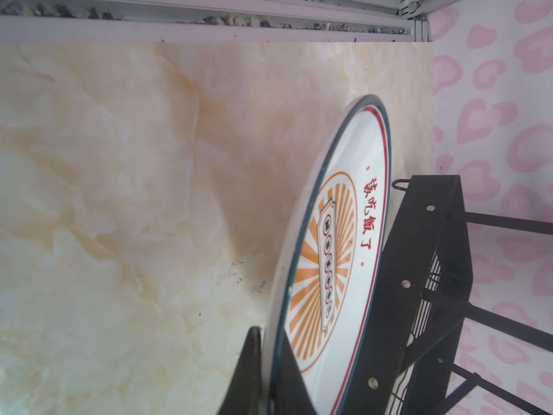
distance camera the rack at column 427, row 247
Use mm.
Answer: 263 millimetres
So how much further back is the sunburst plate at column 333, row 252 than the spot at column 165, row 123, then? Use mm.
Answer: 21 millimetres
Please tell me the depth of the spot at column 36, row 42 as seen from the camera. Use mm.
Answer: 94 millimetres
